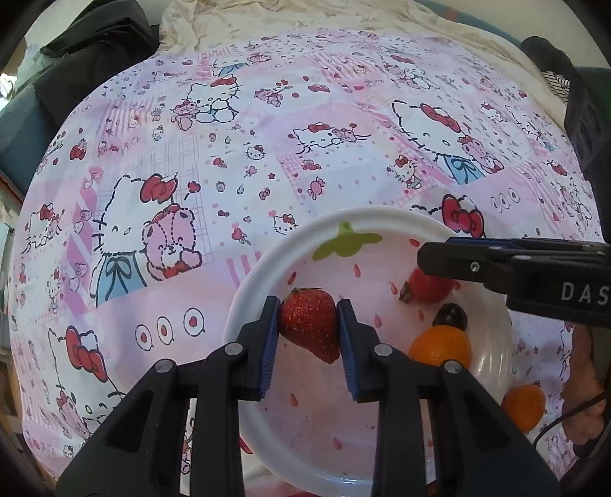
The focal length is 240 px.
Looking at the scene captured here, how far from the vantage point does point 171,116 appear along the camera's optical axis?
22.2 centimetres

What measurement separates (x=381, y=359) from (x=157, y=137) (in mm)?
284

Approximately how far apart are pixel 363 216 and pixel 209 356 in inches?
5.03

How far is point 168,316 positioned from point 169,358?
0.028 m

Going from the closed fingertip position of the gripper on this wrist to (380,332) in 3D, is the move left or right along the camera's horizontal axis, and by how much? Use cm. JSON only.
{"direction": "right", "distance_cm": 4.9}

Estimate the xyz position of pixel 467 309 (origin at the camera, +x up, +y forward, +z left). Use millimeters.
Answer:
(-49, 144, -122)

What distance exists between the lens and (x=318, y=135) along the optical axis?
0.213 metres

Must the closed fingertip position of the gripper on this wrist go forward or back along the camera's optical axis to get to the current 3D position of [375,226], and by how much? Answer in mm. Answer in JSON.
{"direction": "forward", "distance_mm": 30}

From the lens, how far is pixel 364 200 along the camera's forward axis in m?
0.171

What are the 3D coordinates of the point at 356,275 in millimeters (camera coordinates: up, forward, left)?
(-21, 161, -35)

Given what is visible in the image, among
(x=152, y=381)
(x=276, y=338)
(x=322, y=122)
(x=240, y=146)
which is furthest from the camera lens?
(x=322, y=122)

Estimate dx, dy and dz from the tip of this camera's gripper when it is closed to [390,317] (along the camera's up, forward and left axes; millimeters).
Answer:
(-15, 19, -58)

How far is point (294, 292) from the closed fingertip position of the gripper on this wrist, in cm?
2.2

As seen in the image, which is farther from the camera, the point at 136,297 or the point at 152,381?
the point at 136,297

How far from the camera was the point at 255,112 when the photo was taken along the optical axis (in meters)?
0.230

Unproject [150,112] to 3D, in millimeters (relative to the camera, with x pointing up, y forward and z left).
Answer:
(177, 224, 209)

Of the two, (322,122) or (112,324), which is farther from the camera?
(322,122)

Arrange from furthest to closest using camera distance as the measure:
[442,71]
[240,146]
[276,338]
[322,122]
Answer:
1. [442,71]
2. [322,122]
3. [240,146]
4. [276,338]

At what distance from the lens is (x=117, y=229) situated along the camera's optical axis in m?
0.153

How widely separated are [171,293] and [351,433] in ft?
0.482

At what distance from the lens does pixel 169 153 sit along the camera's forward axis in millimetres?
195

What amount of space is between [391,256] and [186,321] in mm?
147

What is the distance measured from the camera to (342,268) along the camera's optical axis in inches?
6.29

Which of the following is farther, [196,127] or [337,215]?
[196,127]

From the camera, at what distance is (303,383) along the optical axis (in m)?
0.128

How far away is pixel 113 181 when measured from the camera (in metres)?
0.173

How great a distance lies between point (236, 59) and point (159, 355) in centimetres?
44.8
